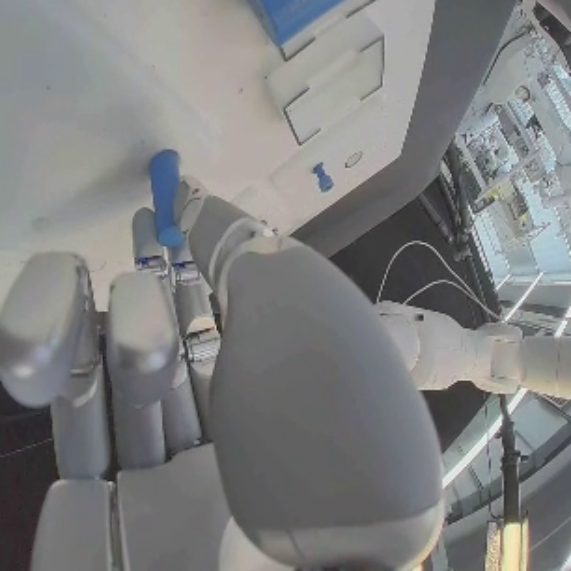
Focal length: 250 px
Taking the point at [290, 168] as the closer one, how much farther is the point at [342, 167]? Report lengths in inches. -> 1.9
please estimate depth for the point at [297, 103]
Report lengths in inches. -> 5.0
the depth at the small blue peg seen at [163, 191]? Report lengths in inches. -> 4.4
